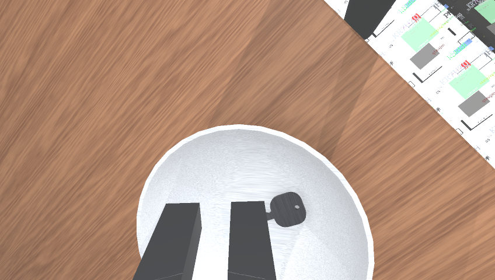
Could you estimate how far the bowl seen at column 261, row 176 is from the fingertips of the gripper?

Roughly 119 millimetres

